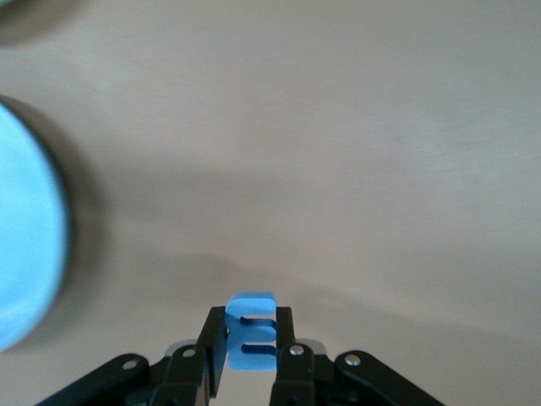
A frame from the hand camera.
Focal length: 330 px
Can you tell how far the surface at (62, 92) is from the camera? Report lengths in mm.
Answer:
~228 mm
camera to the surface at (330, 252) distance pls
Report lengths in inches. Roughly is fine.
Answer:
~9 in
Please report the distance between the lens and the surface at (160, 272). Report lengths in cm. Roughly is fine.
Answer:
~24 cm
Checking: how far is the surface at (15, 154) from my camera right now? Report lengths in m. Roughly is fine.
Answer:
~0.23 m
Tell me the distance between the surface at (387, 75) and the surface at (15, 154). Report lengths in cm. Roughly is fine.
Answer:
~26 cm
